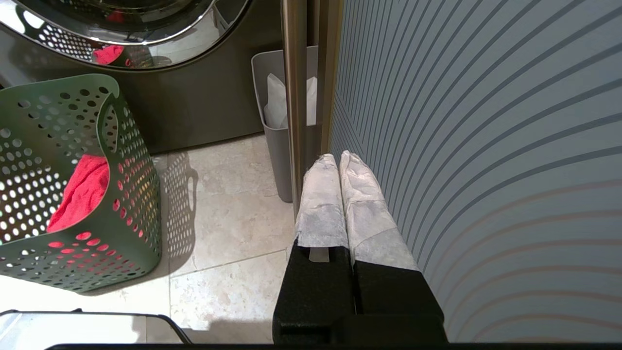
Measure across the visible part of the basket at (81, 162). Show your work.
True size ≈ 46.9 cm
Endpoints: (81, 75), (81, 292)
Apparent size = 292 - 75 = 217 px
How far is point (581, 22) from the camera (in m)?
0.128
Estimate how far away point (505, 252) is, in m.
0.198
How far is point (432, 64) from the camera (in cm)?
22.4
